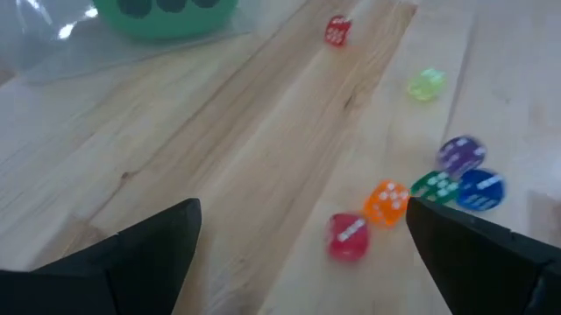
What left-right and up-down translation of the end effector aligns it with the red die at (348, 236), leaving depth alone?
Right: 0.6 inches, down: 0.3 inches.
